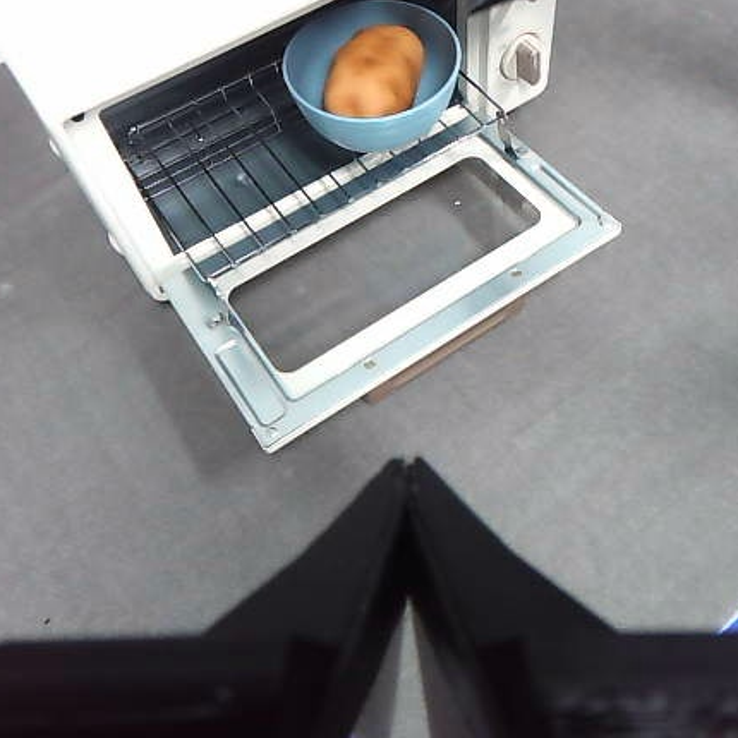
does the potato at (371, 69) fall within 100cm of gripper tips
Yes.

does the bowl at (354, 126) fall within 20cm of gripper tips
No.

